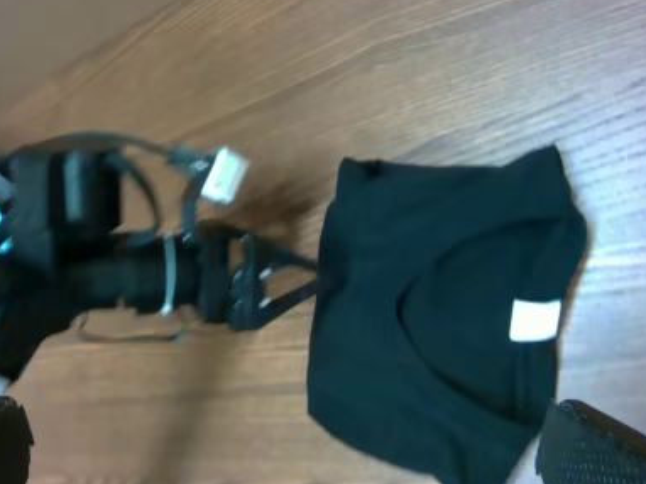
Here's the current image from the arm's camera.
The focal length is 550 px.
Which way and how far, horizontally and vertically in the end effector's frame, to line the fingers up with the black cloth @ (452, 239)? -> right by 0.137 m, down by 0.127 m
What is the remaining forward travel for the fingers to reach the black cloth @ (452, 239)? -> 0.337 m
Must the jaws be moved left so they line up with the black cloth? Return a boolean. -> false
